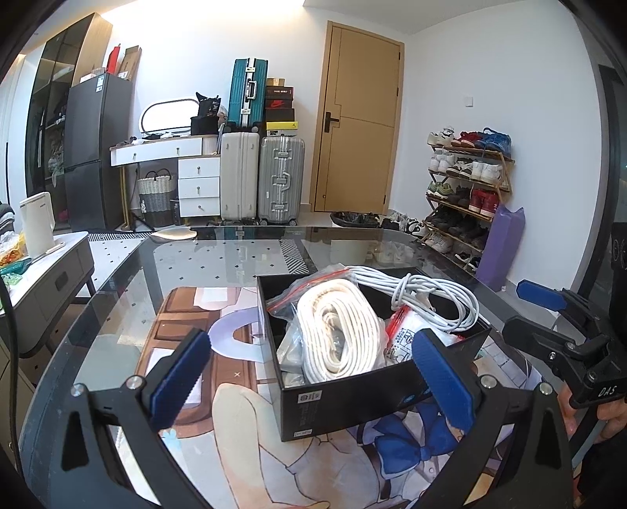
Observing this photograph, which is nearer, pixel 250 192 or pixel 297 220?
pixel 250 192

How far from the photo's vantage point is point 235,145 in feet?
5.193

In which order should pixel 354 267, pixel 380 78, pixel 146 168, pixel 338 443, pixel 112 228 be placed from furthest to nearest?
pixel 380 78, pixel 146 168, pixel 112 228, pixel 354 267, pixel 338 443

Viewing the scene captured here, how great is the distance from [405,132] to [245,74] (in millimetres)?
1727

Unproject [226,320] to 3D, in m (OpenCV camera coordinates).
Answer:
(-0.096, 0.067, 0.252)

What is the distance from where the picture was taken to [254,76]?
1.401 meters

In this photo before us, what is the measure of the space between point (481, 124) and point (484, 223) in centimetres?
79.7

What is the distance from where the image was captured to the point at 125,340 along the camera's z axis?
191 millimetres

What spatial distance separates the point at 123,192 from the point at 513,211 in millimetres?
3071

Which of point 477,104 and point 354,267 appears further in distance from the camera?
point 477,104

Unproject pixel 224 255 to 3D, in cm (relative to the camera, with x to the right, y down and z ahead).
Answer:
(-15.9, -1.0, 41.8)

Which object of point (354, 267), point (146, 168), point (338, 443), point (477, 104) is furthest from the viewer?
point (146, 168)

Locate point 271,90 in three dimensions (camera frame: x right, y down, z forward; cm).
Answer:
(-33.4, -140.2, 160.5)

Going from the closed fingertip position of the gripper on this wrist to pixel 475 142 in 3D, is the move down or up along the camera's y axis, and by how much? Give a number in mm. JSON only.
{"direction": "up", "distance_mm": 801}

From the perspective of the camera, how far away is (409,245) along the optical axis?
1.939 ft

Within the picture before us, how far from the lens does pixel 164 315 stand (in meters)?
0.239

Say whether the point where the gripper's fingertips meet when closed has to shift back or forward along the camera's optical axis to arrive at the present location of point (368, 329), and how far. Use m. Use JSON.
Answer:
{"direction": "forward", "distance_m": 0.027}

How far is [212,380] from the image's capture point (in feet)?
0.580

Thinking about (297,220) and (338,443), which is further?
(297,220)

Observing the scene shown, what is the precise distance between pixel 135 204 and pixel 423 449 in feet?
7.935

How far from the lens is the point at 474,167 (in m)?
1.203

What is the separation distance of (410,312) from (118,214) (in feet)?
7.800

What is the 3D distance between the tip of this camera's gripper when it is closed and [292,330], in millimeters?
53

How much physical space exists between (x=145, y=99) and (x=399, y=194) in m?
2.833

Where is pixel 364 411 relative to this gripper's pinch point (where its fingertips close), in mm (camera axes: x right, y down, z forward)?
(36, 69, 10)

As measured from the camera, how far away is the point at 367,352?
0.474 ft

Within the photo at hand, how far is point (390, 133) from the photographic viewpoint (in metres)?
2.282
